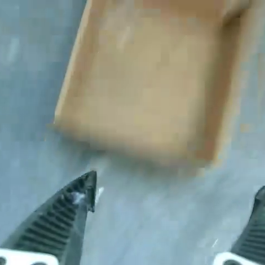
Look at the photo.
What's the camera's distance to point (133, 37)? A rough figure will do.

266 millimeters.

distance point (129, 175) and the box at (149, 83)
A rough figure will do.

98 millimeters.

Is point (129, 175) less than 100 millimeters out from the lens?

No.

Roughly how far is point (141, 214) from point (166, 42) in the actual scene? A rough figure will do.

180 millimeters.

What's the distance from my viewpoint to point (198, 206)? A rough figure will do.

252 millimeters.

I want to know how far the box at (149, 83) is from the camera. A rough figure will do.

263 millimeters.

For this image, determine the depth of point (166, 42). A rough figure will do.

268 millimeters.

